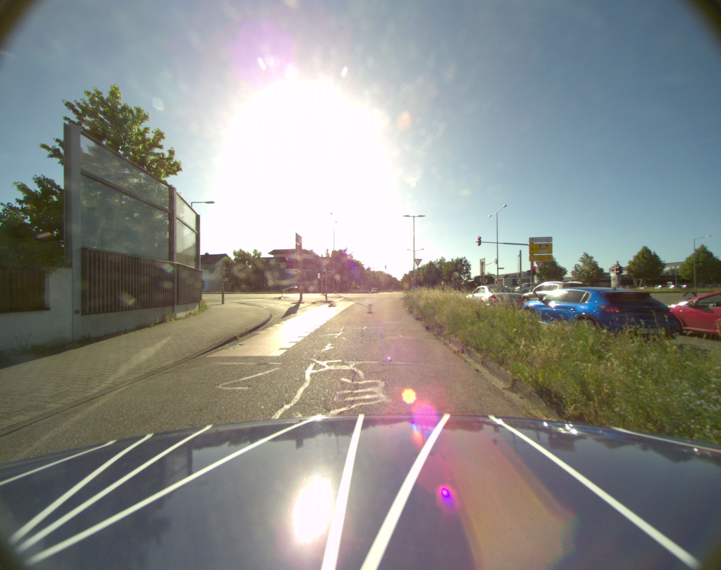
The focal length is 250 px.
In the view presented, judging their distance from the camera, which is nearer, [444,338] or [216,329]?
[444,338]

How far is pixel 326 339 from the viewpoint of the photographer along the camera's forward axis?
309 inches

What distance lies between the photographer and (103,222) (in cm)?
772

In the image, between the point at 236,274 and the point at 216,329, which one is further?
the point at 236,274

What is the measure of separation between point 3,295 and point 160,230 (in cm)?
513

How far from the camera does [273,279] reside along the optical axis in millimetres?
65710

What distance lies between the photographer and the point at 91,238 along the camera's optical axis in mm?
8388

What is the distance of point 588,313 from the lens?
21.6 ft

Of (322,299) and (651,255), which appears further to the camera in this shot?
(651,255)

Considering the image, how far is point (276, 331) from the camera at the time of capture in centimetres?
954

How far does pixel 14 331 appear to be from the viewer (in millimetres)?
5358

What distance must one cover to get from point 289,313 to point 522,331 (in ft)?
40.2

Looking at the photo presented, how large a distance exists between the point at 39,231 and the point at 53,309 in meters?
2.59

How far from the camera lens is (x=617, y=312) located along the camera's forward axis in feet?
19.8

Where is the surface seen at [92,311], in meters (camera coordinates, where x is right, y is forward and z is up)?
(-7.25, 6.82, -0.64)

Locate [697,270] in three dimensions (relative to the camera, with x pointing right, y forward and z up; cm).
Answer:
(7293, 5497, 380)

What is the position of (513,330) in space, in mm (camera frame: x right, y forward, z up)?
(3632, 6086, -1024)

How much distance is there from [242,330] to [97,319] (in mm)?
3803

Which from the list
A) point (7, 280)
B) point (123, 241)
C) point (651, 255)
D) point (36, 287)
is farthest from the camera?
point (651, 255)

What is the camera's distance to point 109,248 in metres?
7.54

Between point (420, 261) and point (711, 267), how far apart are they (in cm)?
7421

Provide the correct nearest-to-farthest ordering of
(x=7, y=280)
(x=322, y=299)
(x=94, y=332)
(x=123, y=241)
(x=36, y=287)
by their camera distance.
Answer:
1. (x=7, y=280)
2. (x=36, y=287)
3. (x=94, y=332)
4. (x=123, y=241)
5. (x=322, y=299)

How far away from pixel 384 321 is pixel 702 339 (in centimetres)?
949
